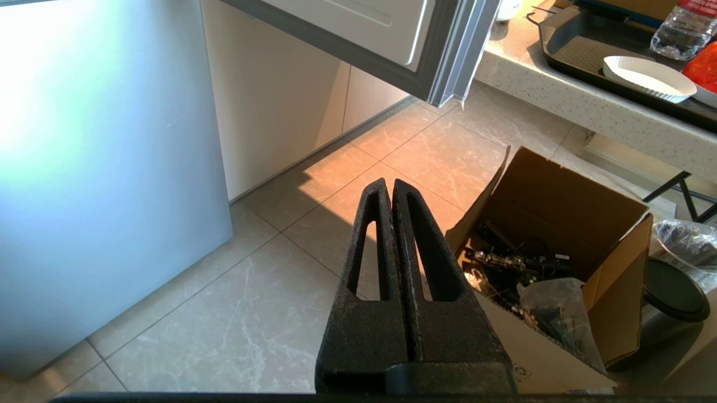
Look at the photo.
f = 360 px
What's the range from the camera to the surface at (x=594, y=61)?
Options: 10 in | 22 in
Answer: 22 in
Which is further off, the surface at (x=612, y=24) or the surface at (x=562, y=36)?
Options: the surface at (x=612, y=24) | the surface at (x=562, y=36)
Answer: the surface at (x=612, y=24)
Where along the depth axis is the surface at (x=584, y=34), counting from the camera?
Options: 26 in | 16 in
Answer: 26 in
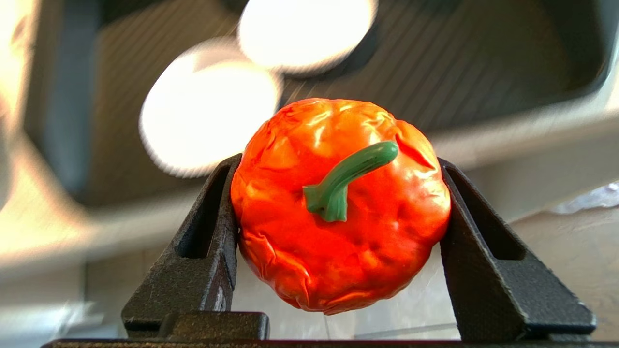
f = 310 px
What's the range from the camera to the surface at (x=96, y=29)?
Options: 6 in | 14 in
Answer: 14 in
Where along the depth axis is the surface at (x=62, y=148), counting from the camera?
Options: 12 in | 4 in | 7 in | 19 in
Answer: 12 in
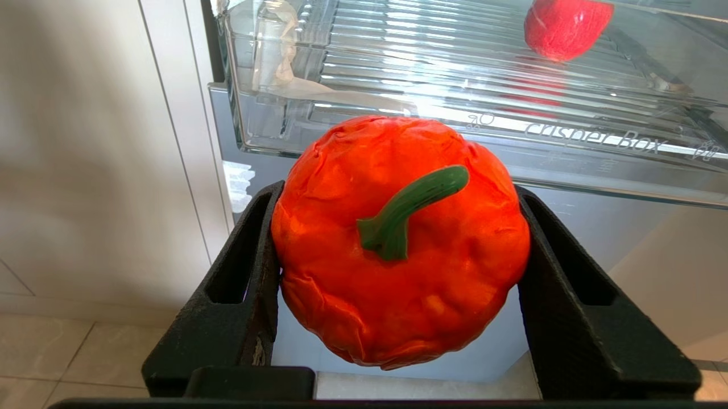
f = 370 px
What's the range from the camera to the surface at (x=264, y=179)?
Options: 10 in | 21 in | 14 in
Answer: 21 in
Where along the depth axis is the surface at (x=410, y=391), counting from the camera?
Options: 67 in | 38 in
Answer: 38 in
